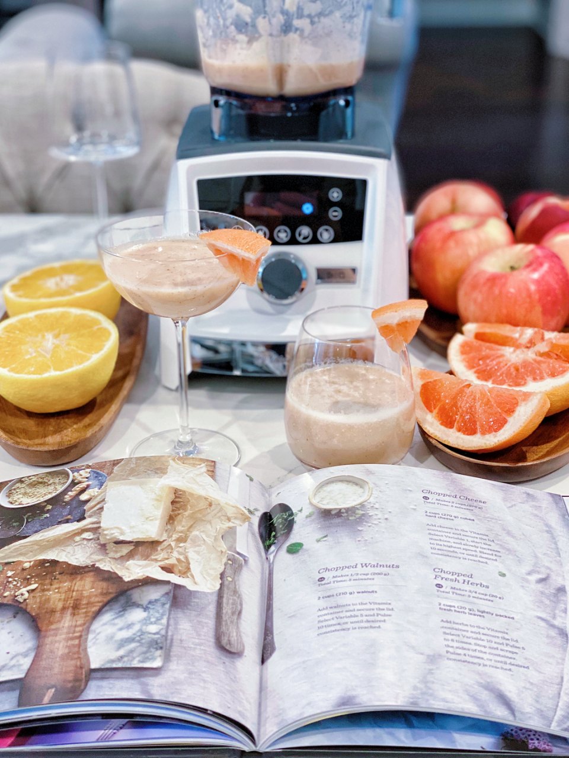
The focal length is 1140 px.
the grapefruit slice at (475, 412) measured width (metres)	0.042
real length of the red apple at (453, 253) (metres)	0.079
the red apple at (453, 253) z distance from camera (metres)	0.885
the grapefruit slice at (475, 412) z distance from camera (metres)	0.718
